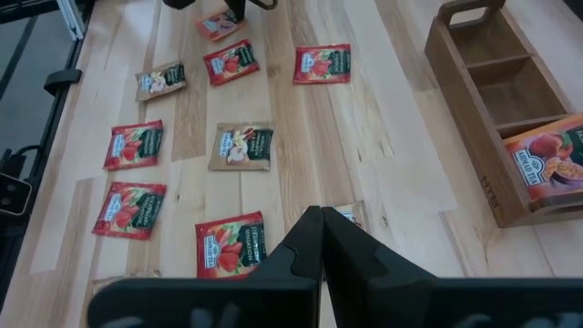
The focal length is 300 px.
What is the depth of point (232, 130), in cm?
37.1
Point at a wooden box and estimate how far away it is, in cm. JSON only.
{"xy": [503, 94], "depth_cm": 32.8}
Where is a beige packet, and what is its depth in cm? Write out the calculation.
Location: (241, 150)
Opposite edges: (214, 146), (270, 146)
Apparent size = 270 - 214 = 56 px
Physical size ≈ 7.0 cm
Depth = focal length * physical size / apparent size = 300 * 7.0 / 56 = 37.5 cm
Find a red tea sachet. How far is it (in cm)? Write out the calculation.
Location: (231, 253)
Opposite edges: (198, 249), (264, 243)
Apparent size = sqrt((264 - 198)^2 + (249 - 243)^2) = 66 px
Physical size ≈ 7.0 cm
Depth = focal length * physical size / apparent size = 300 * 7.0 / 66 = 31.8 cm
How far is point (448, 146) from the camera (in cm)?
32.2
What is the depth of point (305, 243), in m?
0.075
